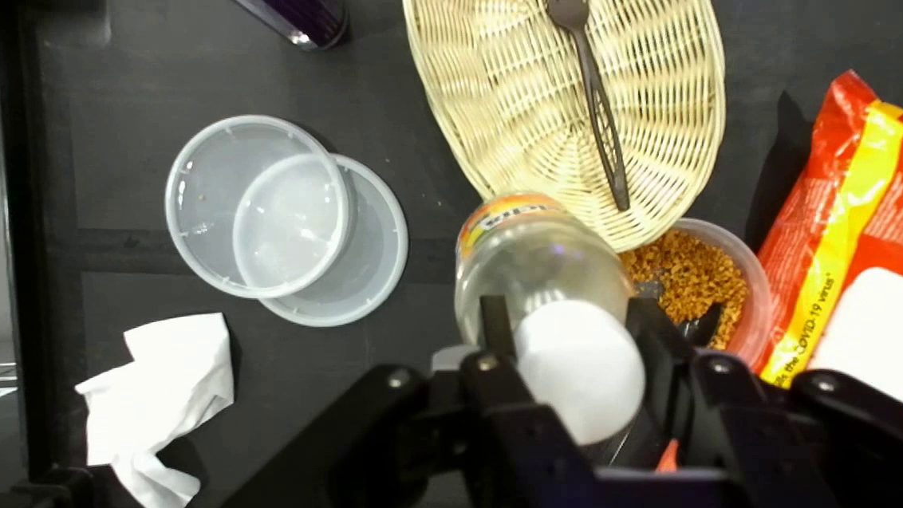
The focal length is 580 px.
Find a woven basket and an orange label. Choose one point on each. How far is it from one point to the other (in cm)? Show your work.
Woven basket: pixel (494, 57), depth ≈ 37.7 cm
Orange label: pixel (509, 208), depth ≈ 21.5 cm
Offset in the image plane ≈ 11.6 cm
Depth offset = 37.7 - 21.5 = 16.2 cm
Straight-line distance = √(offset in the image plane² + depth offset²) = √(11.6² + 16.2²) = 19.9 cm
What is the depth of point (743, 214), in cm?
38.7
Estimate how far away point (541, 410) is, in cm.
10.2
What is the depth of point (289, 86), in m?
0.391
